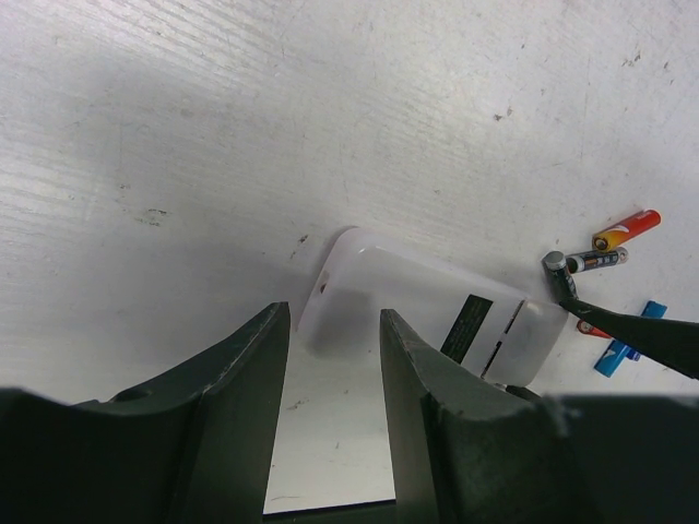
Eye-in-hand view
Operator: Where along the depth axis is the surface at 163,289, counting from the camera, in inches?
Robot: The distance from the camera to the surface at 163,289 is 5.8 inches.
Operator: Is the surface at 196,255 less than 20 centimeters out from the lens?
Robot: Yes
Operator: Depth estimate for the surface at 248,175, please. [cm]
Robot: Measured from the camera, the surface at 248,175 is 14.6 centimeters away.
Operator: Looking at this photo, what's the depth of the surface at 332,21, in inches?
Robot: The surface at 332,21 is at a depth of 5.5 inches.
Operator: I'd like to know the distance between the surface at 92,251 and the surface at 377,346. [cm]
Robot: As the crow flies, the surface at 92,251 to the surface at 377,346 is 11.1 centimeters.
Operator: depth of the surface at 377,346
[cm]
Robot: Looking through the camera, the surface at 377,346 is about 18.1 centimeters away.
